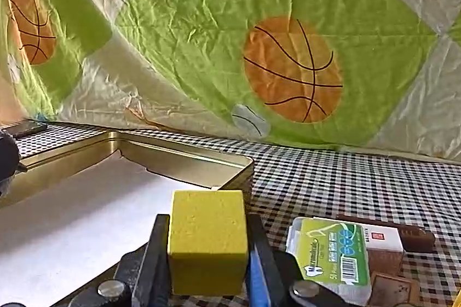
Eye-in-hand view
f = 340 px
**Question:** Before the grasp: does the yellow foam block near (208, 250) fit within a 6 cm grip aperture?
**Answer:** yes

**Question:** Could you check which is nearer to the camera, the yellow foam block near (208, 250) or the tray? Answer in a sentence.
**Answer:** Of the yellow foam block near (208, 250) and the tray, nearest the camera position is the yellow foam block.

